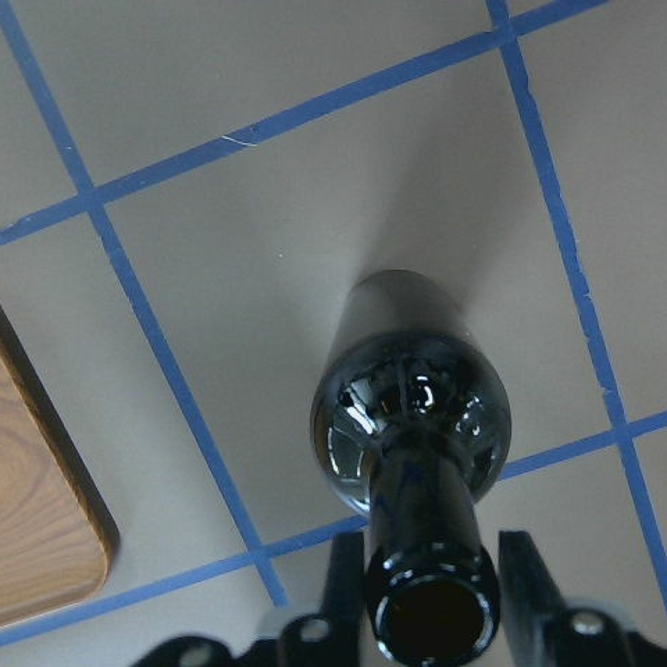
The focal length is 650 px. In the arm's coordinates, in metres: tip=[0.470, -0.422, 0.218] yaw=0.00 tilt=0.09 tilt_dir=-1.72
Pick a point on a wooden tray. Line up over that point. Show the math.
Wooden tray: pixel (25, 548)
Going straight down, the gripper lands at: (432, 566)
Gap right in the image ~ -0.249 m
Gap up in the image ~ -0.125 m, after correcting for the viewing angle (in raw pixels, the point is above the landing spot)
Image right, in the arm's axes = (cos(yaw), sin(yaw)) = (cos(0.00), sin(0.00)) = (1.000, 0.000)
Image up, in the arm's axes = (-sin(yaw), cos(yaw)) = (0.000, 1.000)
Move = gap right * image right + gap up * image up = -0.249 * (1.000, 0.000) + (-0.125) * (0.000, 1.000) = (-0.249, -0.125) m
New position = tip + move = (0.470, -0.422) + (-0.249, -0.125) = (0.221, -0.547) m
Length of the move = sqrt((-0.249)**2 + (-0.125)**2) = 0.279 m
Lined up to begin with (within 0.02 m)? 0.279 >= 0.02, so no
